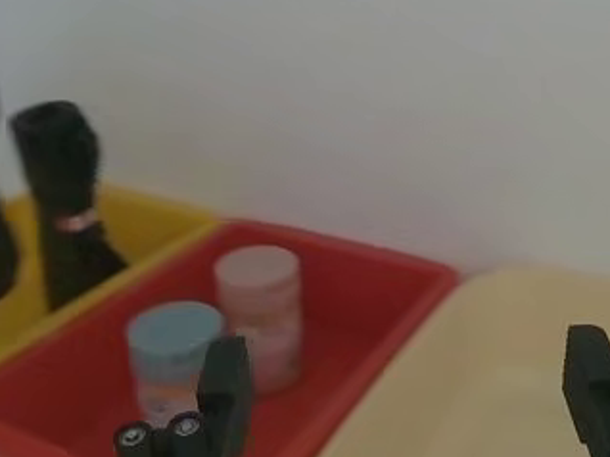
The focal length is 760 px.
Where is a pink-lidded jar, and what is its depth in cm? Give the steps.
Location: (261, 275)
Edges: (256, 246), (262, 392)
Size in pixels = √((262 − 256)² + (392 − 246)²) = 146 px
Actual size ≈ 9.0 cm
Distance = focal length × actual size / size in pixels = 760 × 9.0 / 146 = 46.8 cm
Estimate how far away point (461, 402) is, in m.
0.45
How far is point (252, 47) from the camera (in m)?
0.51
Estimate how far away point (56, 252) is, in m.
0.51
